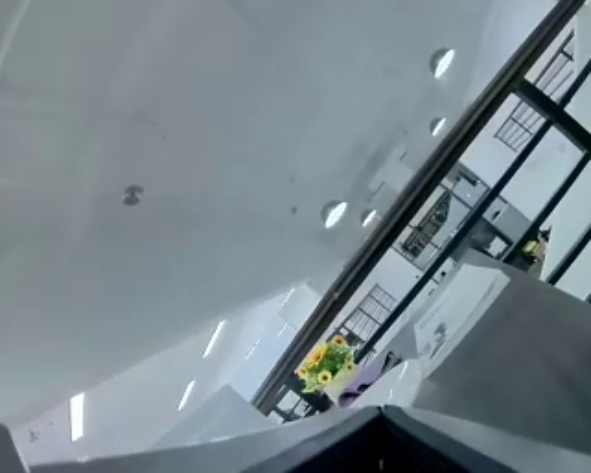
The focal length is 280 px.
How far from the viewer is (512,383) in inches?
5.88

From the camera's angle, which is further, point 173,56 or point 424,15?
point 424,15

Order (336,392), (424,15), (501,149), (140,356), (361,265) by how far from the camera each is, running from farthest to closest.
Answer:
(501,149)
(424,15)
(140,356)
(361,265)
(336,392)

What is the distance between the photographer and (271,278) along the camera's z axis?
487.6 cm

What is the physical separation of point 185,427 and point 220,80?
10.463 feet

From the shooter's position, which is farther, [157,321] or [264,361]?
[264,361]

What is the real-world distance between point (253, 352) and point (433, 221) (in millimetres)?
5266

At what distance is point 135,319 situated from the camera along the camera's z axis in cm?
257.5

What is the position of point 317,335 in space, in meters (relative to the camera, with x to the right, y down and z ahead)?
(0.069, 0.363, 0.989)

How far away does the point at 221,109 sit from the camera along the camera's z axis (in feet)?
10.238

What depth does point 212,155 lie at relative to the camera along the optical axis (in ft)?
11.278

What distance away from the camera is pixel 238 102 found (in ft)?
10.515

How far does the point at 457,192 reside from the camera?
6.015 metres

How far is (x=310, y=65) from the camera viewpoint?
339.4 centimetres

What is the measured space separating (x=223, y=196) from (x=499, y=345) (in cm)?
398.9

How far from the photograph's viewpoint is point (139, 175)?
2.911 meters

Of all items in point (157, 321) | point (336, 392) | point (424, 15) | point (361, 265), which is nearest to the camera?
point (336, 392)

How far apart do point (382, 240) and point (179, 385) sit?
18.528ft

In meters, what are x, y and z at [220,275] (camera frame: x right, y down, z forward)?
(-1.085, 0.533, 4.092)

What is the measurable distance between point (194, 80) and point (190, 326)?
246.9cm

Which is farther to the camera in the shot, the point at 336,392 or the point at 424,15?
the point at 424,15

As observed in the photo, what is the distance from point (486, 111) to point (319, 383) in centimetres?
95.8

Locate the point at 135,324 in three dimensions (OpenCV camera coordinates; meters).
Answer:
(-1.527, 0.764, 2.520)
